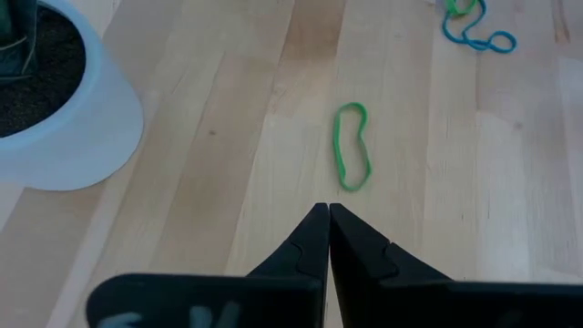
From where this photo was taken, how far away is the spot at (448, 31) in centimeters? Tell me briefly. Estimated at 29.8 cm.
If I'm looking through this camera, how far away is the spot at (163, 197) in centimeters? Answer in a sentence. The spot at (163, 197) sits about 20.6 cm away.
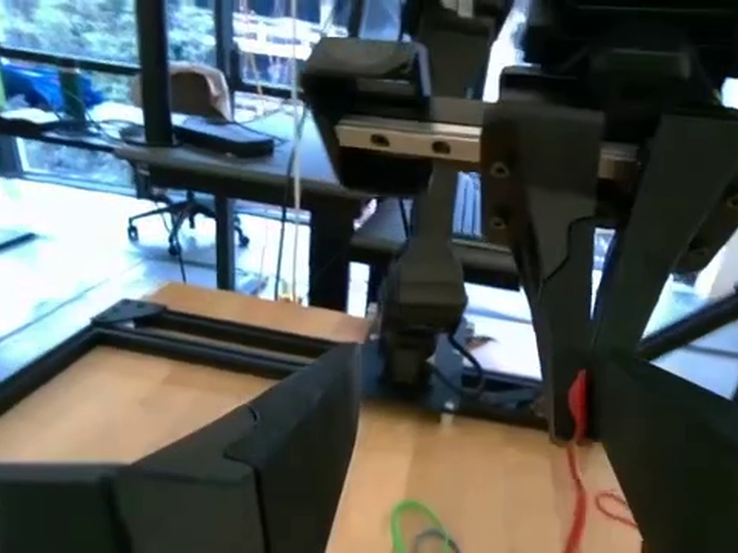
From where this photo was taken, how far away is the spot at (23, 315) in centimeters? Tell me briefly. Estimated at 228.8 cm.
If I'm looking through this camera, how far away is the spot at (709, 469) in centimeters? Answer in a sentence. The spot at (709, 469) sits about 6.3 cm away.
